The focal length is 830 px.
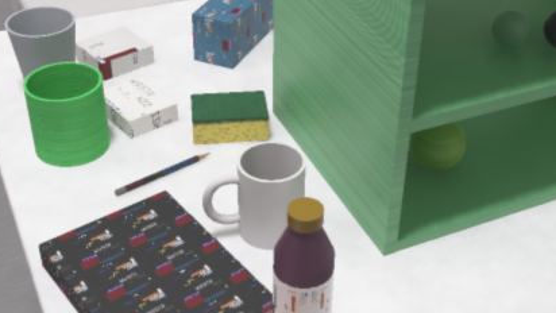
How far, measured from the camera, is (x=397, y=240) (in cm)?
84.9

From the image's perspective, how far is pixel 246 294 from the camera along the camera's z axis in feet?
2.52

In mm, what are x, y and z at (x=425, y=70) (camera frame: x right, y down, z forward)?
(151, -87, 831)

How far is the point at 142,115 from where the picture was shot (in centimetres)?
101.0

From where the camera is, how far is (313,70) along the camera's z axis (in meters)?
0.91

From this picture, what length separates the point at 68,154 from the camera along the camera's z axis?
0.96 metres

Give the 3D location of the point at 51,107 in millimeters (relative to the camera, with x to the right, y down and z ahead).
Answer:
(-245, -54, 921)

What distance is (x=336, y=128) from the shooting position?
2.909 feet

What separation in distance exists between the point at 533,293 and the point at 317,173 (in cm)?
28.3

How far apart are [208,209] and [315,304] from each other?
19.0 centimetres

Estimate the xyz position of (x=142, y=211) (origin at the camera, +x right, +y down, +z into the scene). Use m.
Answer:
(-0.138, 0.055, 0.864)

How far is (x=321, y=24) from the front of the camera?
0.86 m

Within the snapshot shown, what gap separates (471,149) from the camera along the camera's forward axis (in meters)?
0.98

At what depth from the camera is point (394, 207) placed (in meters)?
0.82
